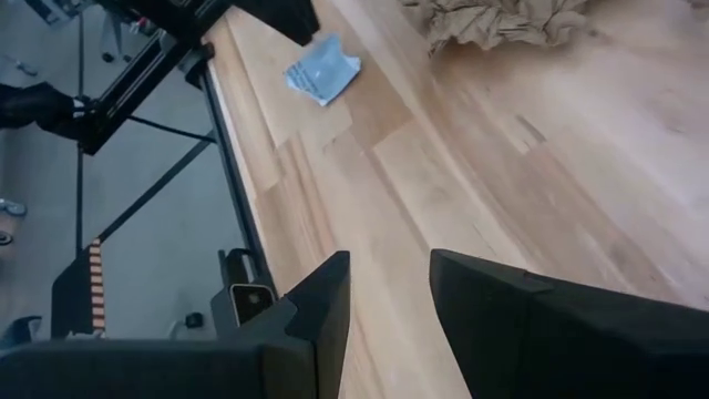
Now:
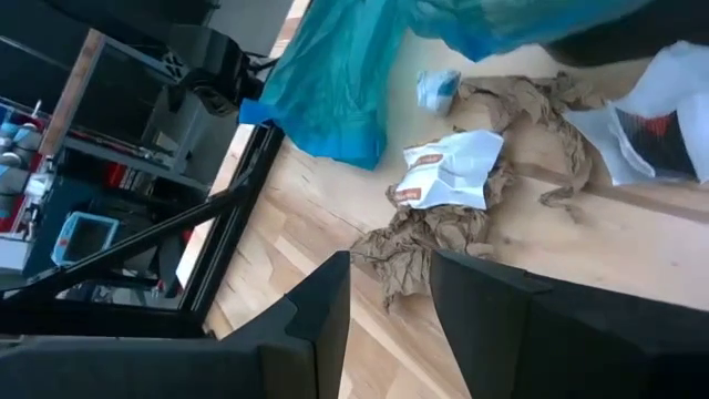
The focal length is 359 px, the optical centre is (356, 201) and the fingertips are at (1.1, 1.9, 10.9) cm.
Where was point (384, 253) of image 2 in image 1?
[452, 4]
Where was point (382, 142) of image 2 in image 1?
out of view
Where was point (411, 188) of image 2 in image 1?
out of view
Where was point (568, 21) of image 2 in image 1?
out of view
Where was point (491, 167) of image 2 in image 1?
out of view
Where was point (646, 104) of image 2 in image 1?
out of view
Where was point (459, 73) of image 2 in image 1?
out of view
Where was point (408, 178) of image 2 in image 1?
out of view
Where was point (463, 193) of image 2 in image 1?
out of view
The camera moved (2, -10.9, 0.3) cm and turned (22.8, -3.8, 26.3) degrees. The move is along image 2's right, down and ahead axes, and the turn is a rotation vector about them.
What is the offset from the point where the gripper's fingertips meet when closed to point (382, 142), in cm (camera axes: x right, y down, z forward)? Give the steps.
Same point in image 1: out of view, so can't triangulate
Estimated depth ≈ 36.1 cm
Right of the camera = (x - centre x) × depth / focal length = (382 - 356) × 36.1 / 359 = 2.6 cm
Down from the camera = (y - centre y) × depth / focal length = (142 - 201) × 36.1 / 359 = -5.9 cm
From the fingertips = (right, down, depth) - fingertips = (2.6, -5.9, 36.1) - (1.1, 1.9, 10.9) = (1.5, -7.8, 25.2) cm
Between the fingers? no
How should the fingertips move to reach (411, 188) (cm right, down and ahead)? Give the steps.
Same point in image 1: out of view, so can't triangulate
Estimated depth ≈ 29.2 cm
Right of the camera = (x - centre x) × depth / focal length = (411 - 356) × 29.2 / 359 = 4.5 cm
Down from the camera = (y - centre y) × depth / focal length = (188 - 201) × 29.2 / 359 = -1.1 cm
From the fingertips = (right, down, depth) - fingertips = (4.5, -1.1, 29.2) - (1.1, 1.9, 10.9) = (3.4, -3.0, 18.3) cm
Between the fingers? no
